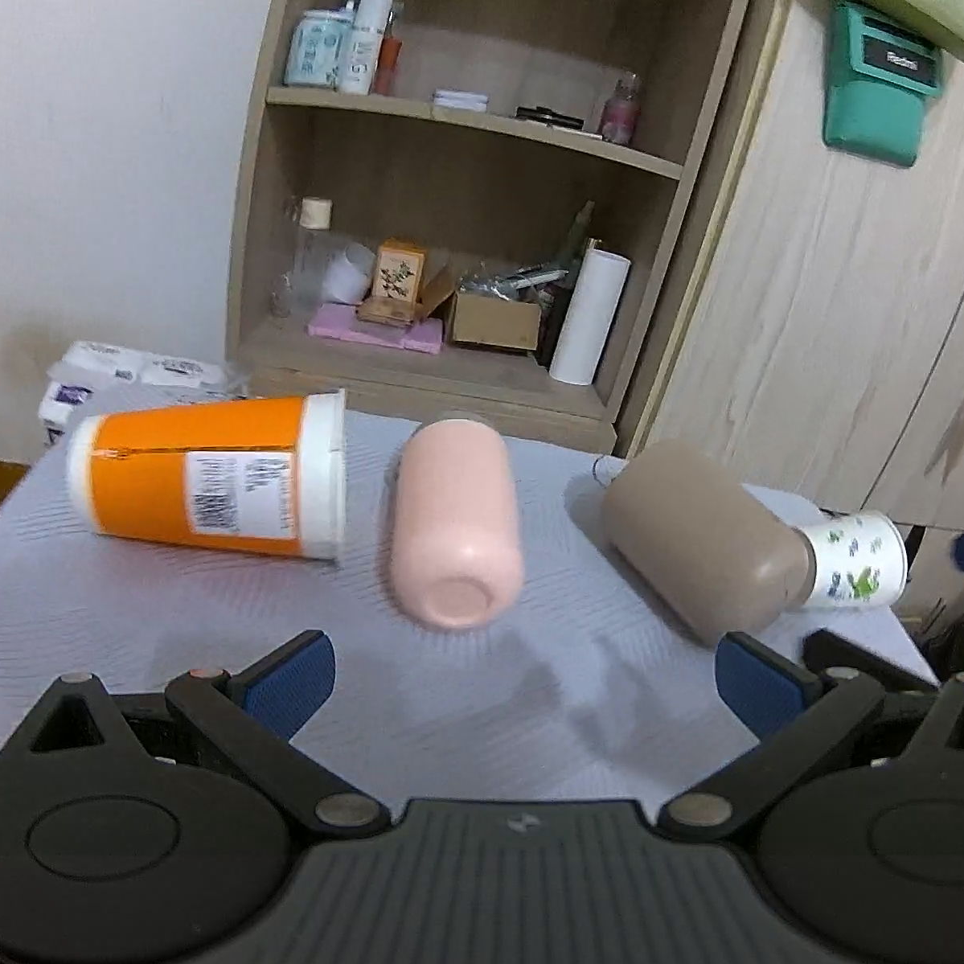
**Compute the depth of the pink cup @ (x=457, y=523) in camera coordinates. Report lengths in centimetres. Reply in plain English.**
The pink cup @ (x=457, y=523) appears at a camera distance of 25.5 cm.

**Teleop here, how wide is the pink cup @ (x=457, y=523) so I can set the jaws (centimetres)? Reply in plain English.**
A gripper closing on the pink cup @ (x=457, y=523) needs an opening of about 5.9 cm.

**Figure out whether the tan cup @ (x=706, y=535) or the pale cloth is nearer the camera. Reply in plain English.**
Looking at the pale cloth and the tan cup @ (x=706, y=535), the camera sits closer to the pale cloth.

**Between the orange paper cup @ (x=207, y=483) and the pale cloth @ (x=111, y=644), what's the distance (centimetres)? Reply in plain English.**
A straight line from the orange paper cup @ (x=207, y=483) to the pale cloth would be 8.5 cm long.

